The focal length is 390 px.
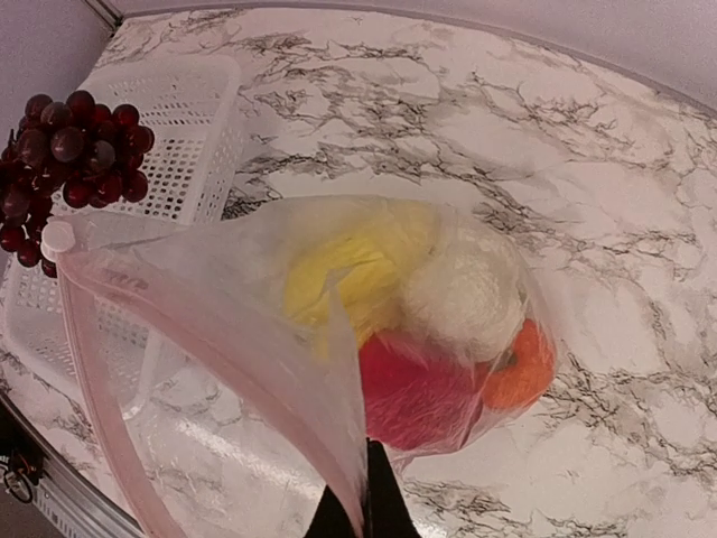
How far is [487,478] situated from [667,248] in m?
0.289

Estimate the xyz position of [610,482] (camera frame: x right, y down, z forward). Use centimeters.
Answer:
(25.0, 20.8, 27.1)

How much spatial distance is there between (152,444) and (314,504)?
0.197 metres

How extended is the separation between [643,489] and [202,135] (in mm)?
630

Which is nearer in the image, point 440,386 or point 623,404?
point 440,386

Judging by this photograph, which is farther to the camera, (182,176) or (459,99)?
(182,176)

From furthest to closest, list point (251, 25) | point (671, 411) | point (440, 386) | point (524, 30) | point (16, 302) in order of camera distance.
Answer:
1. point (251, 25)
2. point (524, 30)
3. point (16, 302)
4. point (671, 411)
5. point (440, 386)

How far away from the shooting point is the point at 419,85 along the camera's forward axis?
38.9 centimetres

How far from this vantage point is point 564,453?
0.947 feet

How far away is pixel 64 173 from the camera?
0.183 m

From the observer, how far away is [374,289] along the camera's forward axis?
27.2 centimetres

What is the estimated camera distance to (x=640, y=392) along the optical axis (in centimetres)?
28.3

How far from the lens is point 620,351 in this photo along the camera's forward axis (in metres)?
0.296

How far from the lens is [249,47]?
0.452m

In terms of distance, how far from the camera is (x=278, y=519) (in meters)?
0.327

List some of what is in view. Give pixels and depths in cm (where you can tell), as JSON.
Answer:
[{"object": "pinkish zipper strip", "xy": [83, 349]}, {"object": "bag", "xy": [335, 325]}, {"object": "orange fruit", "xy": [528, 370], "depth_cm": 26.5}]

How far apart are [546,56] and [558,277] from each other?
10.30 inches

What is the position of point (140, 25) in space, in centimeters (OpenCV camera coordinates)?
(-37.3, -43.0, 52.9)
